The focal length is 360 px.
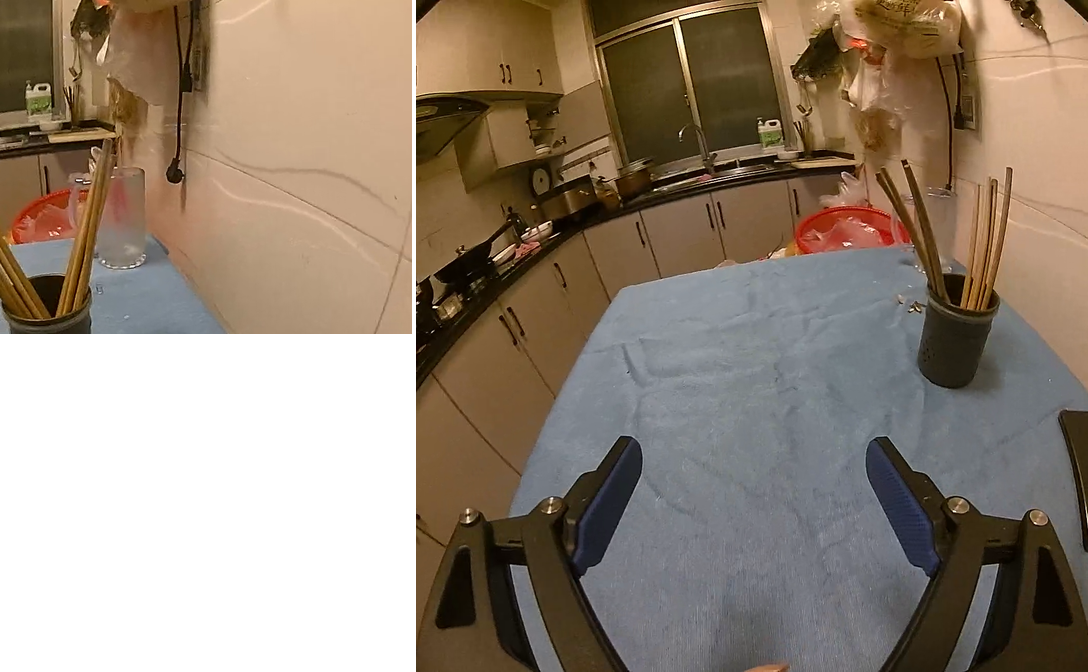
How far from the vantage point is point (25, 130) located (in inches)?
71.47

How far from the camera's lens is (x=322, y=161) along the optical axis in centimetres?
41.1

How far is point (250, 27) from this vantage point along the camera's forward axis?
0.53 metres

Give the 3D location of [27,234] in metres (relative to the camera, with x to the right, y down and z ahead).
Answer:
(-0.411, 0.143, 0.759)

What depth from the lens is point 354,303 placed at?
35.2cm

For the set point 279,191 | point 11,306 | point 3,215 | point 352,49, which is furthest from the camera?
point 3,215

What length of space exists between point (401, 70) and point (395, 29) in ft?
0.14

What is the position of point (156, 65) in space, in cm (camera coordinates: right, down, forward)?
(-9.7, -22.5, 76.3)

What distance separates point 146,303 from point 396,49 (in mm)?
425

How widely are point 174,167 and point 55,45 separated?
1577 millimetres

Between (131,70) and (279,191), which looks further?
(131,70)

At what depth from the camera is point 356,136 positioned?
36.0 centimetres

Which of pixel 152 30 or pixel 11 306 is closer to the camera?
pixel 11 306

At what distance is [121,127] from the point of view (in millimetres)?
1431

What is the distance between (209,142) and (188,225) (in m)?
0.22

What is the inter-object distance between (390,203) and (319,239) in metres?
0.12

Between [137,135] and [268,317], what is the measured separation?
0.83m

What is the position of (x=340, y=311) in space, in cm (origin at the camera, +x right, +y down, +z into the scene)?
(15.9, 15.2, 37.1)

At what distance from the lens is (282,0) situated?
44.8 centimetres

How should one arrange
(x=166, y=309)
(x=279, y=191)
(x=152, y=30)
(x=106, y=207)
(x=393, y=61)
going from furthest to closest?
(x=152, y=30)
(x=106, y=207)
(x=279, y=191)
(x=166, y=309)
(x=393, y=61)

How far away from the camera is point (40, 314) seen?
0.28 metres

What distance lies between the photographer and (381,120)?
0.33 m

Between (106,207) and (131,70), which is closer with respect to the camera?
(106,207)
